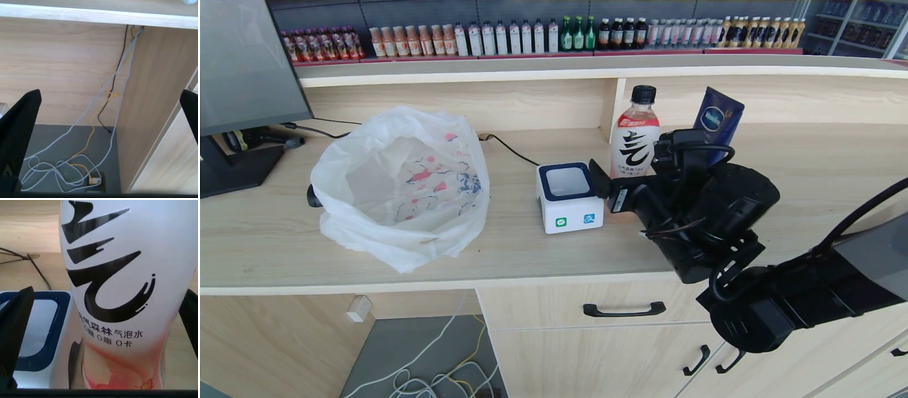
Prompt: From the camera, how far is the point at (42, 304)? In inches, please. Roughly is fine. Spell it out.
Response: Seven inches.

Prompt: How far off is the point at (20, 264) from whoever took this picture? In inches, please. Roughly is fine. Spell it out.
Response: Eighteen inches.

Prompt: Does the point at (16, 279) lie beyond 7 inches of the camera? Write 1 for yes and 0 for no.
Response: 1

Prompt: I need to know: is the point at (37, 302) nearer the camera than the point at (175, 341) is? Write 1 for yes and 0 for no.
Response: 1

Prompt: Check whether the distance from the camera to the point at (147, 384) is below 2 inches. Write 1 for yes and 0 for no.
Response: 0

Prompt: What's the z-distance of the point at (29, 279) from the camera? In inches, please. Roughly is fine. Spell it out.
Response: Fifteen inches.

